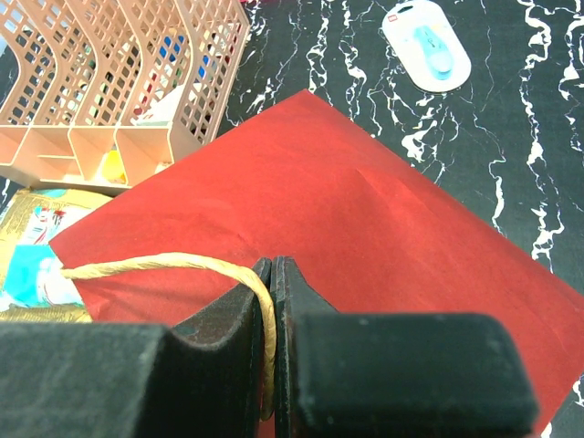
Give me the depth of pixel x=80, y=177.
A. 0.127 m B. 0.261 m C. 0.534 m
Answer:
C.
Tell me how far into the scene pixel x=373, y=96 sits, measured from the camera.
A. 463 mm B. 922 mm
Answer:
A.
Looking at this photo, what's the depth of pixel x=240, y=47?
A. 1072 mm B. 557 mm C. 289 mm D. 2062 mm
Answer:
B.
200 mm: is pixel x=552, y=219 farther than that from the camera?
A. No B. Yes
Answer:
B.
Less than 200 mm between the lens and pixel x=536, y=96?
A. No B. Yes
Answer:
A.
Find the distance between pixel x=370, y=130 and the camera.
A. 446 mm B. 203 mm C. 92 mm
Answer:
A.
